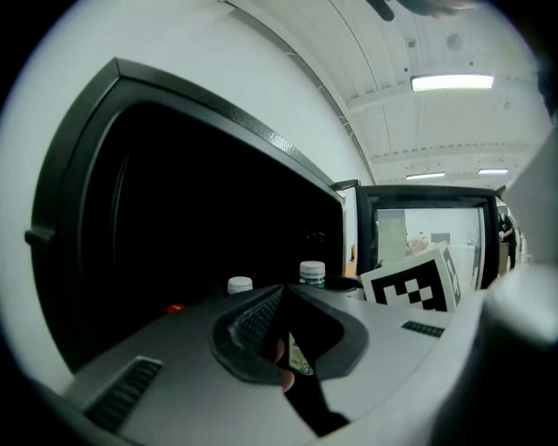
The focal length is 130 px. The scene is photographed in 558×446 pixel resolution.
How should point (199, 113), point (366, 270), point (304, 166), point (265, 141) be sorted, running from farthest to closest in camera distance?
point (366, 270) → point (304, 166) → point (265, 141) → point (199, 113)

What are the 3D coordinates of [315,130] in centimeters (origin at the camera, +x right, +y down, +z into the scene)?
(24.7, -64.0, 79.7)

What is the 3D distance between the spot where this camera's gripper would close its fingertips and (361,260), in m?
0.180

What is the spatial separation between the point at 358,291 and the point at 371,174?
12.967 feet

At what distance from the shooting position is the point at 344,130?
1.527m

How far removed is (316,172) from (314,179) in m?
0.015

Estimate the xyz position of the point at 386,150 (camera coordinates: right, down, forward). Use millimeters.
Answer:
(2384, -1597, 2250)

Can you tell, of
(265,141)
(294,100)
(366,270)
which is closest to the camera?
(265,141)

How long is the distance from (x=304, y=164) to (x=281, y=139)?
4.6cm

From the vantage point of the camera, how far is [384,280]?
85 mm

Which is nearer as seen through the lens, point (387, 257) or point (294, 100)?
point (387, 257)

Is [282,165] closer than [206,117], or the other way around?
[206,117]

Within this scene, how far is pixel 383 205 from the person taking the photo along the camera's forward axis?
0.222 metres

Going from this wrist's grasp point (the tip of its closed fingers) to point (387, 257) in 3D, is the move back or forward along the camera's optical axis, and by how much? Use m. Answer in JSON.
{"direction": "forward", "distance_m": 0.112}

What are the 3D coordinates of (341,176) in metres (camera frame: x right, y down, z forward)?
(0.557, -0.411, 1.097)

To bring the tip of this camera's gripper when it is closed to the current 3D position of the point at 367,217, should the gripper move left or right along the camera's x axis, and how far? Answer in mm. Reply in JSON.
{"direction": "right", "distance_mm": 157}

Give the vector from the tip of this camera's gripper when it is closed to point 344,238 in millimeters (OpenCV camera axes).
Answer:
(122, -20, 138)

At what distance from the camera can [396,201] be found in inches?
8.21

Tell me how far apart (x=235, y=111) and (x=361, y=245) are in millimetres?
267

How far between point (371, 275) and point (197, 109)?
7.29 inches

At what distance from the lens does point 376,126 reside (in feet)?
5.543

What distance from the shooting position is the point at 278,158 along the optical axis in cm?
12.5

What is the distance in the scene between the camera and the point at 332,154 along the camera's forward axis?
98.7 centimetres

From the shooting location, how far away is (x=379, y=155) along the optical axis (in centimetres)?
245.1

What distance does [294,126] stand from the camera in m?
0.616

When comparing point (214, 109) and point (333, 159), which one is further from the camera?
point (333, 159)

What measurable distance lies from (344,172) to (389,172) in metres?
3.074
